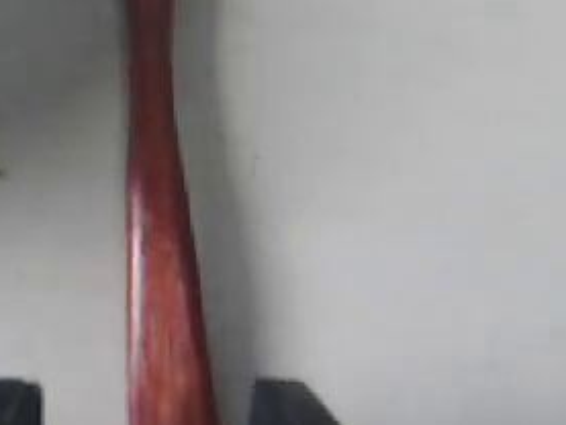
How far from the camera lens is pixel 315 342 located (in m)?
0.173

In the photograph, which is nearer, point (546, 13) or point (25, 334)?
point (25, 334)

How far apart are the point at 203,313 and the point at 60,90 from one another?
48 mm

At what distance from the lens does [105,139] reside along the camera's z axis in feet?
0.580

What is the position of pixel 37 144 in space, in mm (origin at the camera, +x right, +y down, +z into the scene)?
(-44, -12, 175)

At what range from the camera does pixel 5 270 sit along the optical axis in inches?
6.68

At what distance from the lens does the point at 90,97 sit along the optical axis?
0.585 feet

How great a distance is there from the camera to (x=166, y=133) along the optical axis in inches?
6.74

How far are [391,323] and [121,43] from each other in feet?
0.226

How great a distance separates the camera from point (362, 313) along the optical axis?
0.175 m

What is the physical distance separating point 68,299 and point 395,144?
0.064 meters

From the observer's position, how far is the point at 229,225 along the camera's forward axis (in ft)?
0.577

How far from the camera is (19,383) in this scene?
0.111 m

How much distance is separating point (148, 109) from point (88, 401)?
0.050 meters

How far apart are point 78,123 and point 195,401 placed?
54 millimetres

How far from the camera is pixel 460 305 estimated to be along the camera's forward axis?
0.582 feet

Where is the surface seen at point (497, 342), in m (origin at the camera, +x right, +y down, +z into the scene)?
(0.036, 0.022, 0.176)

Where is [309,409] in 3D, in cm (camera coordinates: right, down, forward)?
(0.3, 2.1, 10.9)

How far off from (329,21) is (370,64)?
0.036ft
